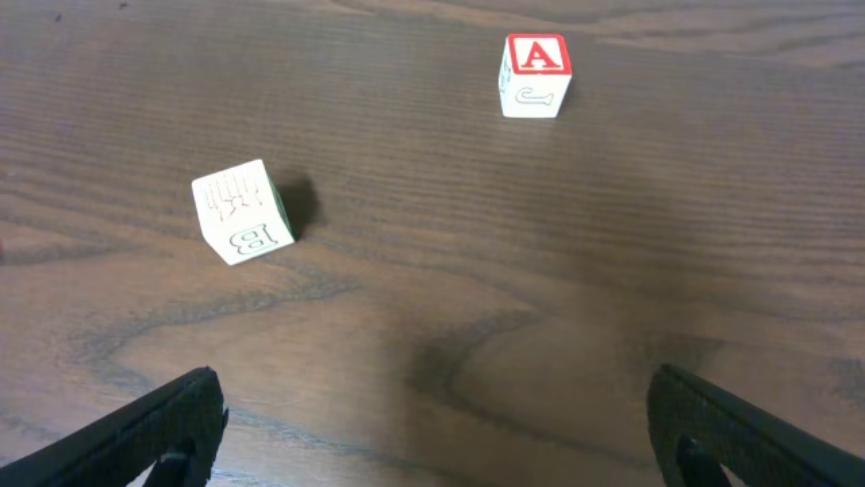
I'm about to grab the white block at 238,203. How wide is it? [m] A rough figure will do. It measures about 0.03 meters.
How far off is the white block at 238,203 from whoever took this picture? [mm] Approximately 180 millimeters.
